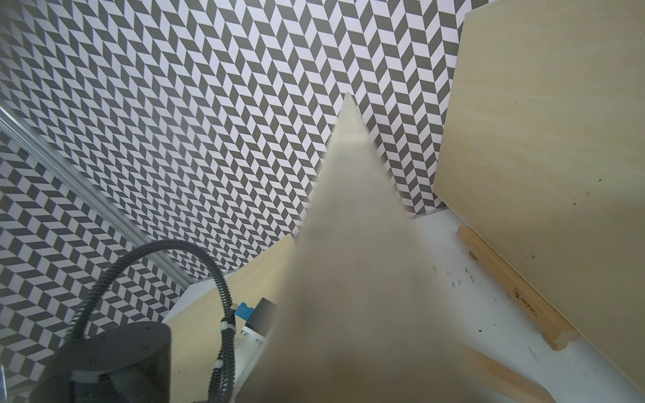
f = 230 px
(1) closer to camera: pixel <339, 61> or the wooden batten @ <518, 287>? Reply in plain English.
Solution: Between pixel <339, 61> and the wooden batten @ <518, 287>, the lens is nearest to the wooden batten @ <518, 287>.
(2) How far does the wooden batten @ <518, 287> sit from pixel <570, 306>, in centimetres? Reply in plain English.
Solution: The wooden batten @ <518, 287> lies at a distance from pixel <570, 306> of about 5.4 cm.
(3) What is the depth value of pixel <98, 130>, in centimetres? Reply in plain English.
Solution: The camera sees pixel <98, 130> at a depth of 56.7 cm.
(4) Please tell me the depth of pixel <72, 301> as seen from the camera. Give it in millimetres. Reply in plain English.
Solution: Relative to the camera, pixel <72, 301> sits at a depth of 583 mm.
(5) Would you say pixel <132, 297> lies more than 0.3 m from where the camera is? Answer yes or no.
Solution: yes
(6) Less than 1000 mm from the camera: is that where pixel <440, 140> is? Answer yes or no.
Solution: yes
